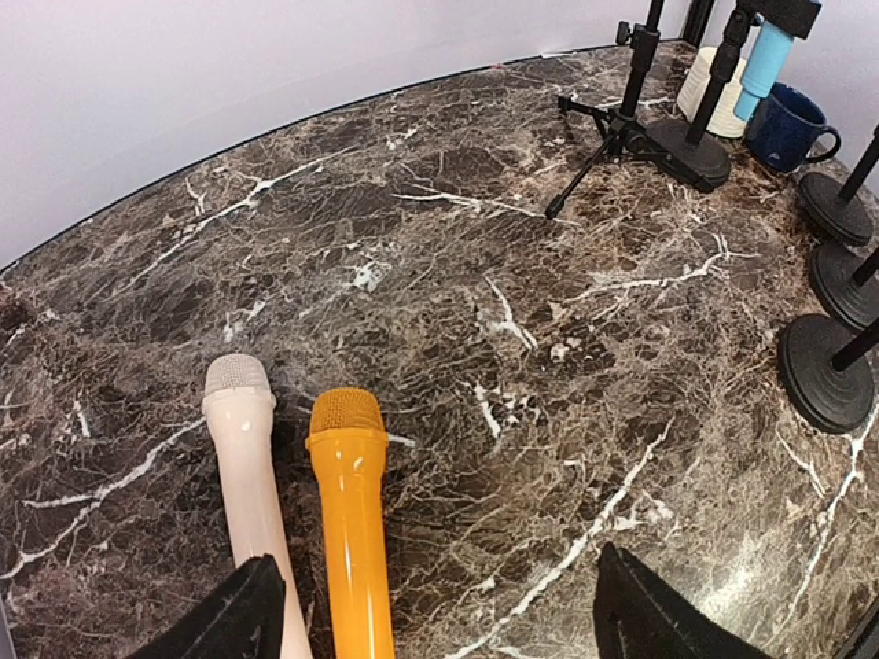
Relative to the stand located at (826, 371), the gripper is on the left.
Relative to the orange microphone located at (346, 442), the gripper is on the right.
